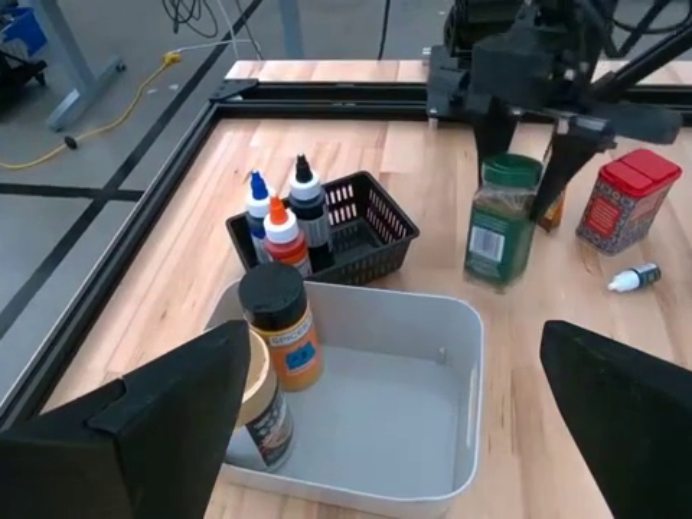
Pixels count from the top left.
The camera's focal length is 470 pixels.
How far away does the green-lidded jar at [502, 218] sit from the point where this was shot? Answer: approximately 0.364 metres
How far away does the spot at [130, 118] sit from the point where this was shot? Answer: approximately 2.382 metres
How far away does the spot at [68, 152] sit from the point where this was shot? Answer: approximately 2.224 metres
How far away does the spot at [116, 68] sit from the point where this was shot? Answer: approximately 2.741 metres
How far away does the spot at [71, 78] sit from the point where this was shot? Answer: approximately 2.527 metres
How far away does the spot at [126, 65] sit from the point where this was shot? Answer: approximately 2.809 metres
